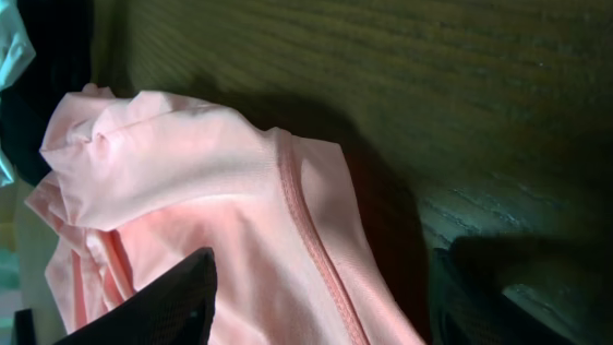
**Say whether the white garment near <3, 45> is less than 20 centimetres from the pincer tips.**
No

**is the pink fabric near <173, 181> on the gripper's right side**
No

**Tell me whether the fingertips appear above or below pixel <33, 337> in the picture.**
Above

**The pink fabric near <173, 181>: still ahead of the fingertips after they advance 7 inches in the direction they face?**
No

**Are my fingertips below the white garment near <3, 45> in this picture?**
Yes

